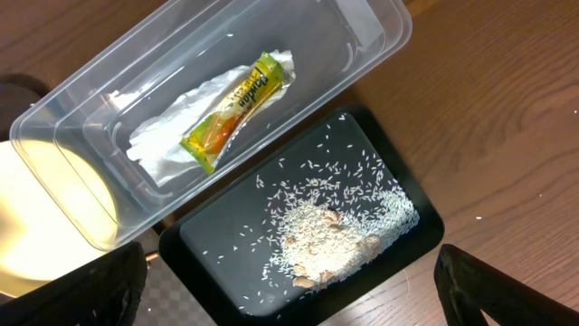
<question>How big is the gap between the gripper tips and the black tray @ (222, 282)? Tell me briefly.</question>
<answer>The gap is 0.299 m.</answer>
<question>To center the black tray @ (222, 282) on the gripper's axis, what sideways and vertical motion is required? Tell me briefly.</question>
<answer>You'd move 0.081 m left and 0.213 m down.</answer>
